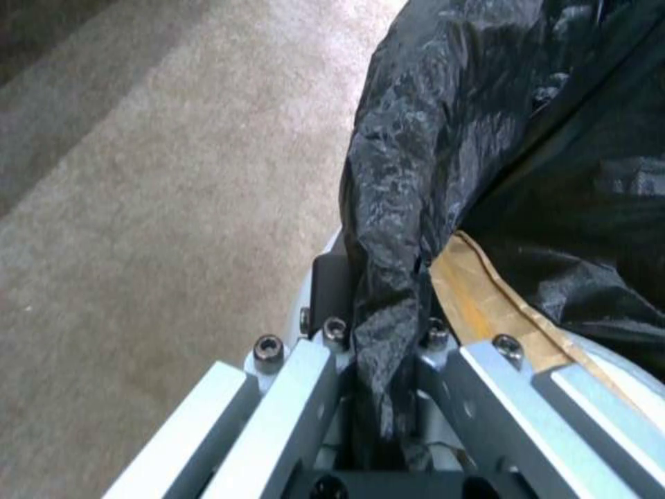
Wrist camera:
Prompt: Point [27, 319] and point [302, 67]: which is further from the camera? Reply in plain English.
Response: Point [302, 67] is the farther one.

